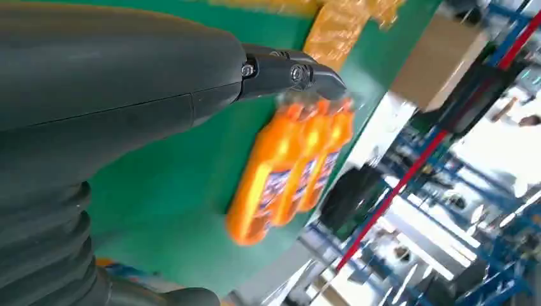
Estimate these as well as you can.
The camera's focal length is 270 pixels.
The camera depth at point column 276, row 217 is 21.6 inches.
In this image, the depth of point column 302, row 98 is roughly 15.9 inches.
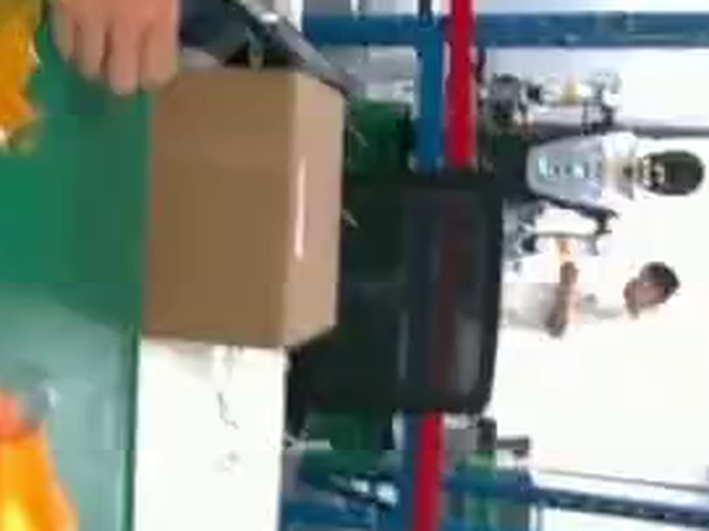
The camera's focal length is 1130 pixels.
The camera depth at point column 119, row 9 is 26.0 inches.
In this image, the depth of point column 37, row 22 is roughly 26.0 inches.
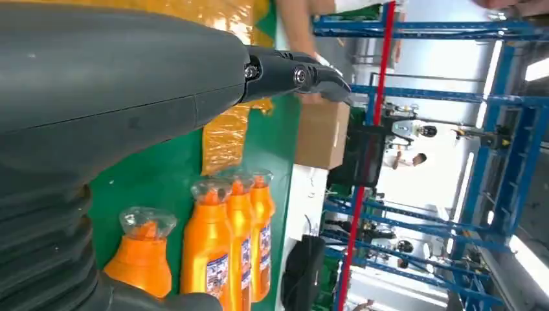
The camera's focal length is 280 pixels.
The camera depth at point column 311, row 111 is 33.3 inches.
In this image, the depth of point column 300, row 157 is roughly 34.0 inches.
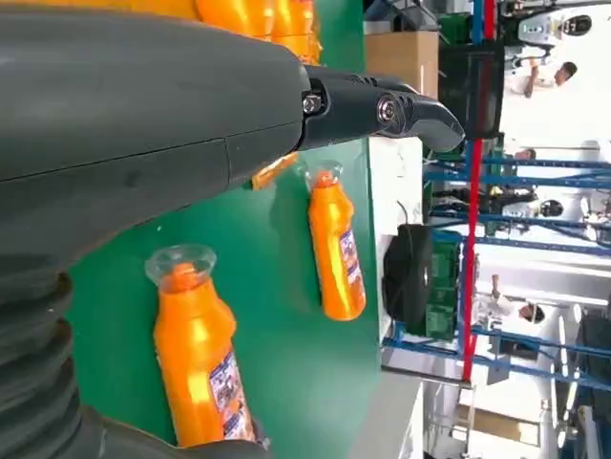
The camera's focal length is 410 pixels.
The camera depth at point column 192, row 393 is 15.8 inches.
In this image, the depth of point column 188, row 335 is roughly 15.5 inches.
